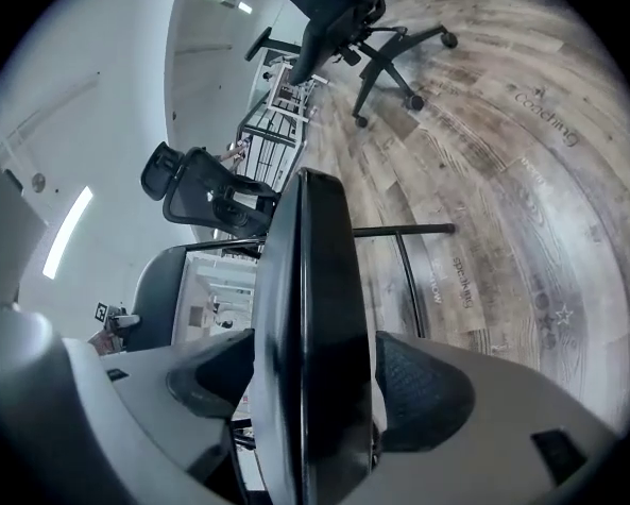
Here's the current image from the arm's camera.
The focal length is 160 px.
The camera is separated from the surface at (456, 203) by 331 mm.
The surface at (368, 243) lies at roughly 631 mm from the camera.
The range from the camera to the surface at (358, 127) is 764 mm.
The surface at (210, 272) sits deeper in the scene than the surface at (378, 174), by 109 mm.
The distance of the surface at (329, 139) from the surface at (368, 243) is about 1100 mm.
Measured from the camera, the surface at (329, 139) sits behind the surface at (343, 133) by 225 mm.
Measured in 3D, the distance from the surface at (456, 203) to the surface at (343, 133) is 986 mm.
